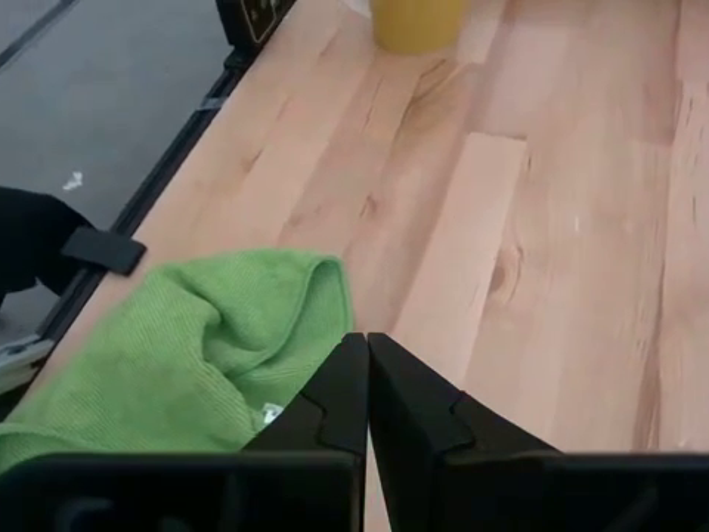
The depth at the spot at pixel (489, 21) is 42.9 cm.
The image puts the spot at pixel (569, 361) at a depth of 26.7 cm.
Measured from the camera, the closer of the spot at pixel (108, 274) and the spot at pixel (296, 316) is the spot at pixel (296, 316).
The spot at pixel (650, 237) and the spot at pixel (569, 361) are 10.2 cm apart.
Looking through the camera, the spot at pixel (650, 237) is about 30.4 cm away.
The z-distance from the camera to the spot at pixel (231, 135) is 37.9 cm.
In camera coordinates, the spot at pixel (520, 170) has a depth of 33.9 cm.
